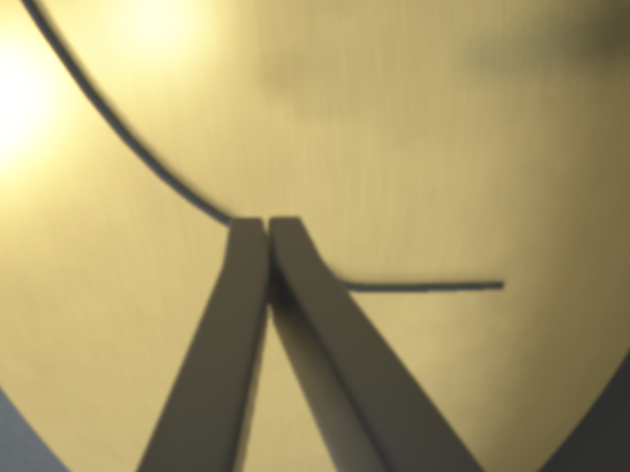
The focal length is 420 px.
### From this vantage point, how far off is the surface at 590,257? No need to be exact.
12 inches.

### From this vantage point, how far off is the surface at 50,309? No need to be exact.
10 inches.

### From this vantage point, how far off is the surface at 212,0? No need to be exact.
7 inches.

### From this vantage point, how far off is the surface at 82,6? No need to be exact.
6 inches.

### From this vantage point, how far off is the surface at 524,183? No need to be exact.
10 inches.

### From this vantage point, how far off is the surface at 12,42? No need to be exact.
6 inches.

